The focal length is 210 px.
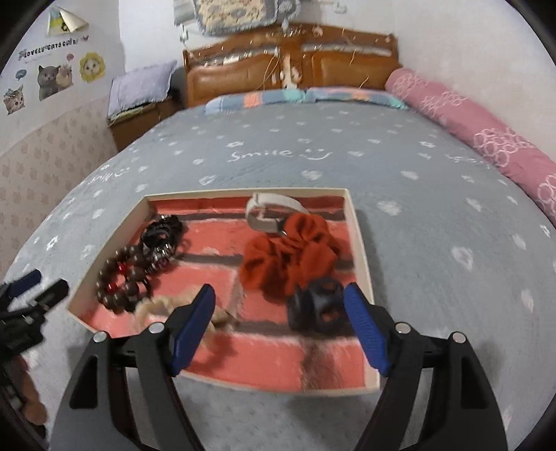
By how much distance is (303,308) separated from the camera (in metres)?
0.155

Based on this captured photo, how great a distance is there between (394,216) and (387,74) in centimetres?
157.5

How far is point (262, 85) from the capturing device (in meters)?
1.323

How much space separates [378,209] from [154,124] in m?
1.704

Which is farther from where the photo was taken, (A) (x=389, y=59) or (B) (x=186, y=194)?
(A) (x=389, y=59)

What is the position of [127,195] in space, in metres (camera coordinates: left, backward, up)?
(0.352, -0.407, 0.075)

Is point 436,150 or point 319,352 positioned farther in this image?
point 436,150

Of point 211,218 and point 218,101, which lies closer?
point 211,218

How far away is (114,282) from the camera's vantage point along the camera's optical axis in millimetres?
216

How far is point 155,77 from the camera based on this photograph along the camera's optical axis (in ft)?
3.848

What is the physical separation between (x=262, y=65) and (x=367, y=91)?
78.2 cm

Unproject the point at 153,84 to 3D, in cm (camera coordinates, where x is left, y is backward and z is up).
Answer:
(97.4, -117.6, 111.7)

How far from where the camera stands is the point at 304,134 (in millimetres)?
591

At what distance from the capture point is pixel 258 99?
3.607ft

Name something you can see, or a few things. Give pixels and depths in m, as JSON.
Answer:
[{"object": "shallow tray", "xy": [358, 243], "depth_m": 0.204}, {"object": "red scrunchie", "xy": [292, 257], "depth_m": 0.202}]

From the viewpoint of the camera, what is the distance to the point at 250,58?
1261 mm

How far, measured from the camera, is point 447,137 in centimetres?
60.1

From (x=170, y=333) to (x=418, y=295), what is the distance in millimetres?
219
